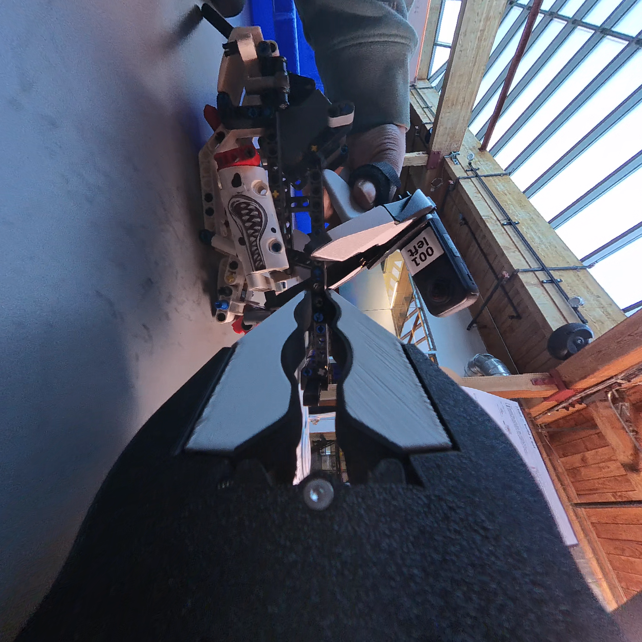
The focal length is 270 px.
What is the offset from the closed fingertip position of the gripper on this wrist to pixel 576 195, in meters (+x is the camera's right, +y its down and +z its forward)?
(3.749, -1.822, 3.797)

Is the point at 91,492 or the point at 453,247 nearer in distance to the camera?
the point at 91,492

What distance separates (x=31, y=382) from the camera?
66mm

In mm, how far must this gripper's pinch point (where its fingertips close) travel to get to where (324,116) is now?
93

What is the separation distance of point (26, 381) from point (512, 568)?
0.107 meters

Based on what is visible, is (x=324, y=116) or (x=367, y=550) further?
(x=324, y=116)

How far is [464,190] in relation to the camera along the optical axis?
15.257 ft

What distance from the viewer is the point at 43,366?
0.069 meters

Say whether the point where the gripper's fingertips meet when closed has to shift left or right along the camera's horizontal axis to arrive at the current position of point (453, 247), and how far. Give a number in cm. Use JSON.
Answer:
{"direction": "right", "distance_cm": 11.8}

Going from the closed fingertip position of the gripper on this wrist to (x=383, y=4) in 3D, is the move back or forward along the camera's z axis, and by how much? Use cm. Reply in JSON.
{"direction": "forward", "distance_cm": 3.4}

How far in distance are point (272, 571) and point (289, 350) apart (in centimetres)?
6.2

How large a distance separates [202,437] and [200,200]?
0.476 ft

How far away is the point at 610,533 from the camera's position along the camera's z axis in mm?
2714

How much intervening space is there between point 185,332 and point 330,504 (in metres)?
0.114

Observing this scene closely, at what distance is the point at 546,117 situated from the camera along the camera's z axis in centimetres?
449.5

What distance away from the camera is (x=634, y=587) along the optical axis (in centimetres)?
250.1

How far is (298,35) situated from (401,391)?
1.555ft

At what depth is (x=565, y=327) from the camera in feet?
8.480

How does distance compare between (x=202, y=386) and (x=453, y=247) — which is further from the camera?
(x=453, y=247)

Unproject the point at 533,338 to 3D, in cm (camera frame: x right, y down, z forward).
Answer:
(288.8, 24.3, 366.1)

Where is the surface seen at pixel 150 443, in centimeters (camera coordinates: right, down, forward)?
(-4.1, 2.9, 6.4)

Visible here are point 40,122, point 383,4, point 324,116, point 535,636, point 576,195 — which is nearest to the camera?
point 535,636

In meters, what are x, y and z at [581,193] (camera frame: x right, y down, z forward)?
(3.758, -1.837, 3.878)

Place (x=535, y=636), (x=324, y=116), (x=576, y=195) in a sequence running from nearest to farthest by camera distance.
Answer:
(x=535, y=636), (x=324, y=116), (x=576, y=195)

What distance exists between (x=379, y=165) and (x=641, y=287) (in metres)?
4.592

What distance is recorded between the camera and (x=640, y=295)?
3.046 m

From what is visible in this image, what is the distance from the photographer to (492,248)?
4.236 m
